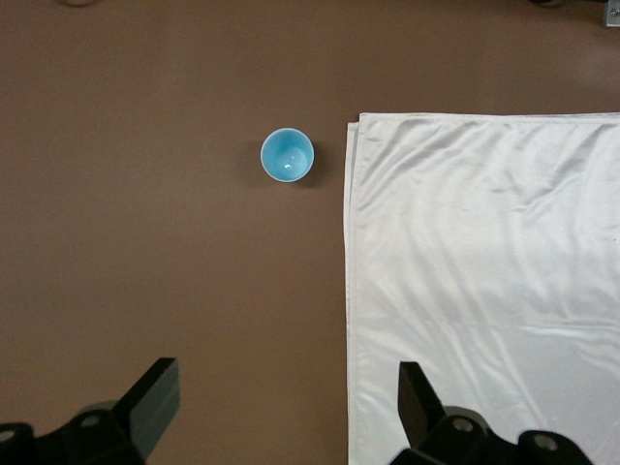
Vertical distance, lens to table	24.7 in.
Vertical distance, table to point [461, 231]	0.0 in.
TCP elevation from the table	18.4 in.
